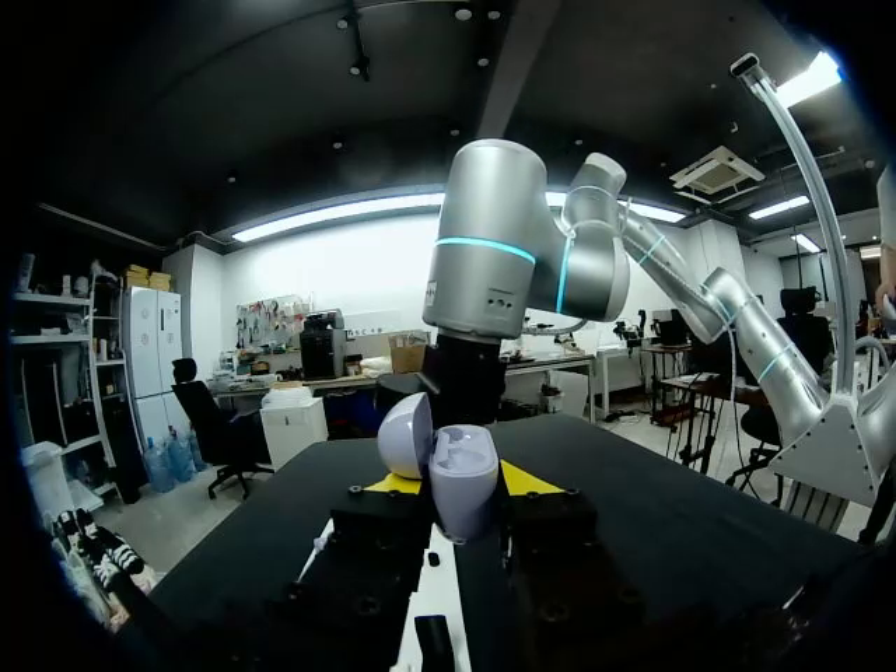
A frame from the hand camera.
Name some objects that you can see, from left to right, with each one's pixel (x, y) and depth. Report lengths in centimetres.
1. white storage bin: [289, 430], 185.9 cm
2. black coffee machine: [322, 339], 252.4 cm
3. cardboard box: [408, 359], 247.9 cm

